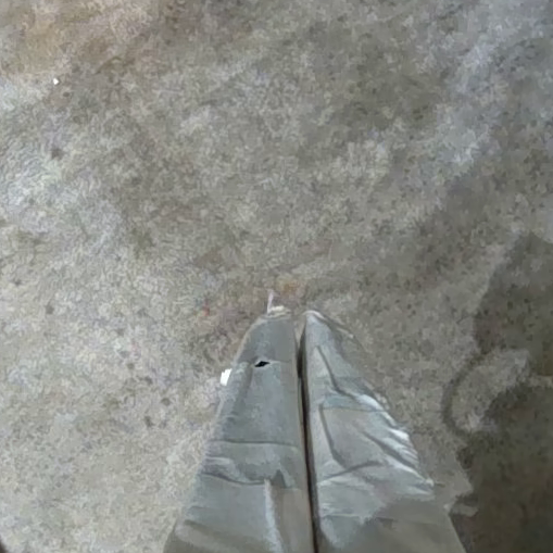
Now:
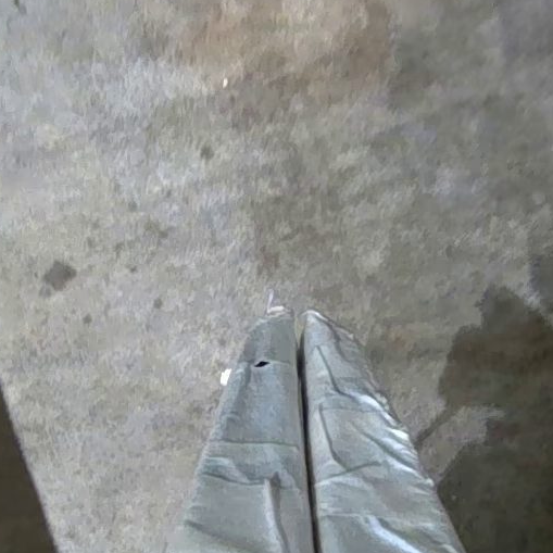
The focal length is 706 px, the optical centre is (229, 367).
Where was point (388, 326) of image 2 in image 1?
[275, 276]
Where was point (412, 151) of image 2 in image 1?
[251, 99]
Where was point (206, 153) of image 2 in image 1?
[57, 153]
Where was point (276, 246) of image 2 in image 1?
[145, 225]
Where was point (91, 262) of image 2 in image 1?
out of view
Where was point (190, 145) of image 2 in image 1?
[39, 149]
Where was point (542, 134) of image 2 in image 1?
[374, 49]
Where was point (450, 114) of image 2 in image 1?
[278, 54]
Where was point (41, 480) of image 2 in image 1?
out of view
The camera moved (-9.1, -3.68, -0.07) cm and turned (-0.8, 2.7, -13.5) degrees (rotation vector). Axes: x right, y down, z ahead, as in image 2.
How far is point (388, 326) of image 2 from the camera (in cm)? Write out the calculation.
Match in image 1: (275, 276)
Lens distortion: small
Corrected for the turn = (275, 276) rotated by (0.8, -2.7, 13.5) degrees = (263, 276)
Parallax in x = 263 - 388 = -125 px
Pixels from centre = 263 - 229 = 34 px
Depth = (focal length × move right - pixels from centre × move ahead) / parallax = (706 × (-9.1) - 34 × (-0.07)) / (-125) = (-6424.6 - (-2.38)) / (-125) = -6422.22 / (-125) = 51.4 cm
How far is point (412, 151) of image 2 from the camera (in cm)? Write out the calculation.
Match in image 1: (251, 99)
Lens distortion: small
Corrected for the turn = (251, 99) rotated by (0.8, -2.7, 13.5) degrees = (281, 97)
Parallax in x = 281 - 412 = -131 px
Pixels from centre = 281 - 229 = 52 px
Depth = (focal length × move right - pixels from centre × move ahead) / parallax = (706 × (-9.1) - 52 × (-0.07)) / (-131) = (-6424.6 - (-3.64)) / (-131) = -6420.96 / (-131) = 49.0 cm
